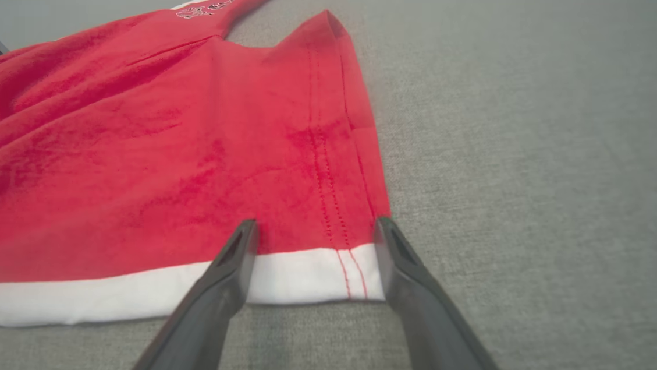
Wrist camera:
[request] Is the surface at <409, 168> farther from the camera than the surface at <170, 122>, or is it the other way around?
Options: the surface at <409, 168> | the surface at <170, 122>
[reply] the surface at <170, 122>
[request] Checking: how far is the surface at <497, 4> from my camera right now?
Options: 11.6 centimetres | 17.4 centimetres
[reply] 17.4 centimetres
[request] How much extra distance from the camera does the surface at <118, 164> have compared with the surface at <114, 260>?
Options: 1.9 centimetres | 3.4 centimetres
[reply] 3.4 centimetres
